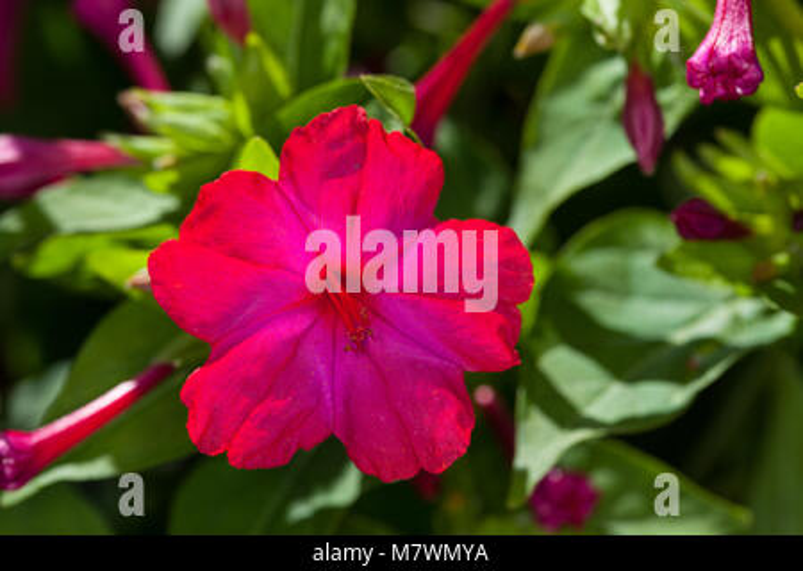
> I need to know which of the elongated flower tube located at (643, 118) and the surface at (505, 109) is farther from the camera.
surface at (505, 109)
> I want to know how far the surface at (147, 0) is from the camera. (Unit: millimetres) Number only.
268
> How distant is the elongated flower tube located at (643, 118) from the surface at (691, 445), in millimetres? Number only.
63
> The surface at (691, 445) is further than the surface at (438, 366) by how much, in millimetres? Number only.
57
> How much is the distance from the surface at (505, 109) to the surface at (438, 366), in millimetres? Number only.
83
